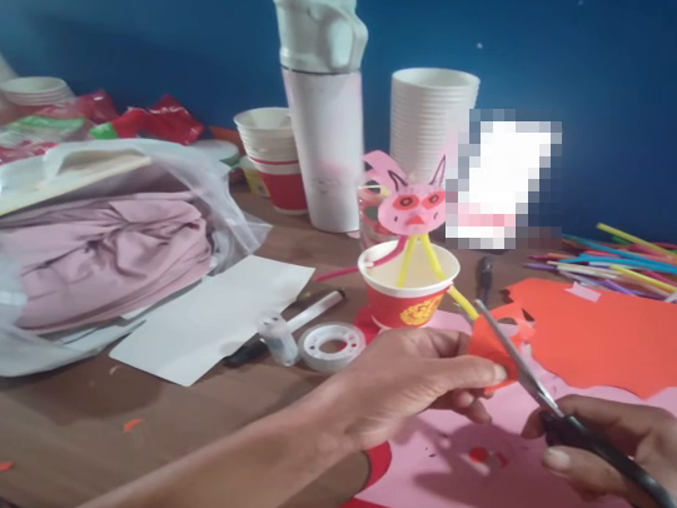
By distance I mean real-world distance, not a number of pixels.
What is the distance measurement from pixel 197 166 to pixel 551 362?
38.4 cm

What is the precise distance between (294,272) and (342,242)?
0.272ft

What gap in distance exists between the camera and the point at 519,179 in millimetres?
412

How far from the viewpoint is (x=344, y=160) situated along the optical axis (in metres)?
0.415

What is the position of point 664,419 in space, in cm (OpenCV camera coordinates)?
(16.2, 10.7, 15.5)

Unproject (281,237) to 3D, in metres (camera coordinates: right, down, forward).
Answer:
(-0.063, -0.022, 0.483)

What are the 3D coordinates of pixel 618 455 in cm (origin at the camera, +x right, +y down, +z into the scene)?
(12.7, 12.1, 14.2)

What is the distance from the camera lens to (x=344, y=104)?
37.7 cm

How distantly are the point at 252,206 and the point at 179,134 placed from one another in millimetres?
152

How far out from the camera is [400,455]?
230 millimetres

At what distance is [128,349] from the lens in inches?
13.19

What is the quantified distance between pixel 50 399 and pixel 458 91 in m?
0.460

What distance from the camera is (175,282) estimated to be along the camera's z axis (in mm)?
373

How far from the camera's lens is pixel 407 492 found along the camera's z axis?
0.678 ft

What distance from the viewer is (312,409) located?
0.173 m

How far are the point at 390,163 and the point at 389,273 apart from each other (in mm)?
131

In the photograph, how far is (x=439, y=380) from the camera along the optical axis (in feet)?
0.554
